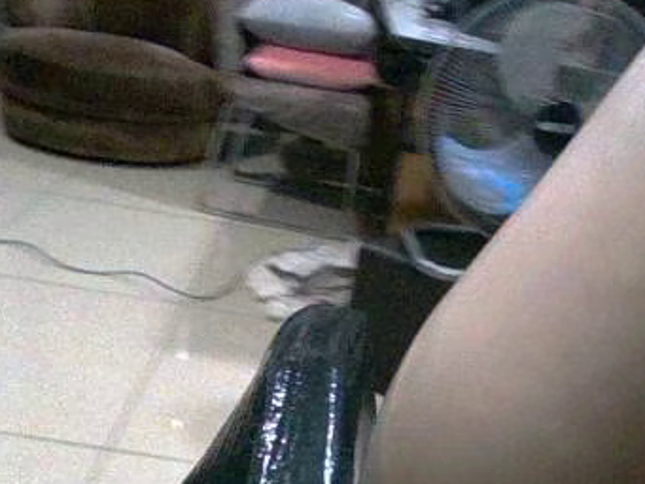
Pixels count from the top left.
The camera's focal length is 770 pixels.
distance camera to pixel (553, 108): 112 cm
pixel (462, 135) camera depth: 117 cm
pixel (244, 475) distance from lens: 6 cm
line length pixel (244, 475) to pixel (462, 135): 115 cm
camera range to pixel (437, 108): 117 cm
